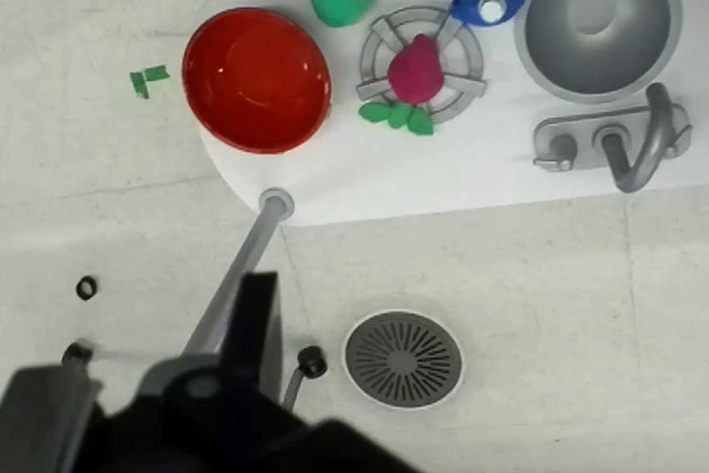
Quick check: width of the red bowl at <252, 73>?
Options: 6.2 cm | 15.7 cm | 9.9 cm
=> 15.7 cm
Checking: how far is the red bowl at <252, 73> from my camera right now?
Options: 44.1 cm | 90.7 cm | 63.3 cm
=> 90.7 cm
